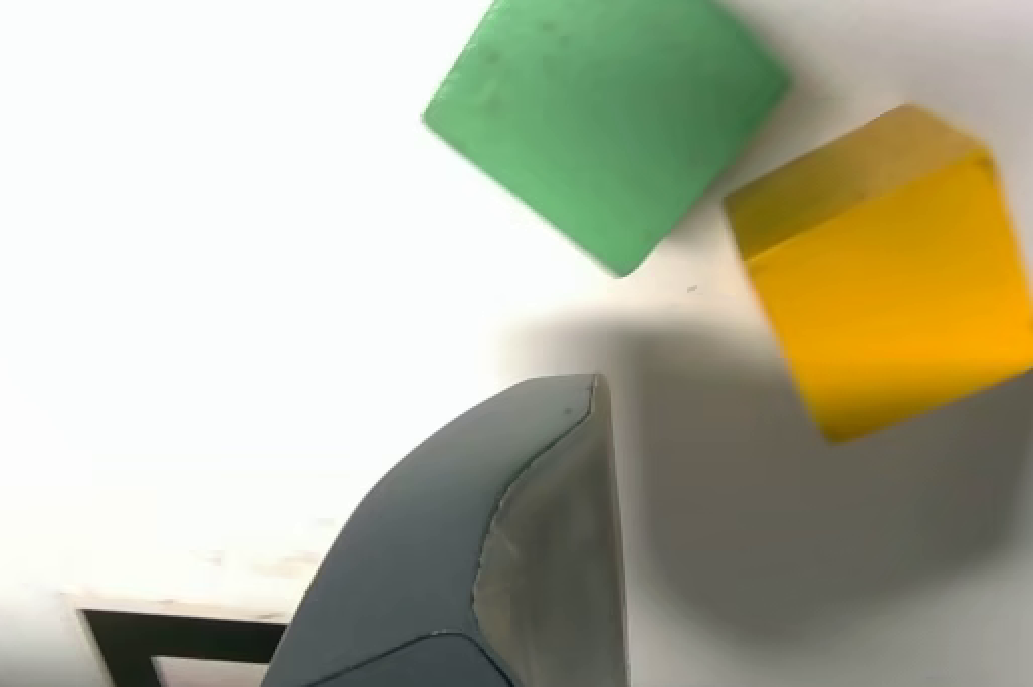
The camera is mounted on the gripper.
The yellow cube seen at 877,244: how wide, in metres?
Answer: 0.038m.
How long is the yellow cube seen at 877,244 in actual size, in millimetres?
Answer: 54mm.
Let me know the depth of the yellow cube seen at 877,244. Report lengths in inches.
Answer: 4.8in.
